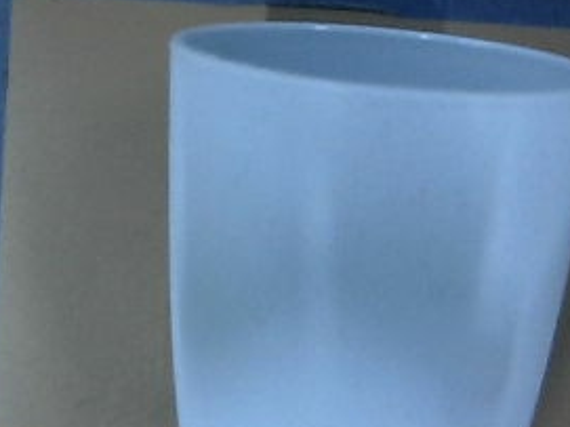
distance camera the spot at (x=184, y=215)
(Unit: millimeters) Maybe 171mm.
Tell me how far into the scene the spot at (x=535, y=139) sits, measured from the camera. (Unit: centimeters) It's about 15.3cm away.
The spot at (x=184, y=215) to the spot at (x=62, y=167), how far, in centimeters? Close to 6.3cm.
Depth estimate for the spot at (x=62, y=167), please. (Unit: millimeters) It's roughly 224mm from the lens.
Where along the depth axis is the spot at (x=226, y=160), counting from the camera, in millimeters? The spot at (x=226, y=160) sits about 158mm away.
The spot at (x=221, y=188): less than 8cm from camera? No
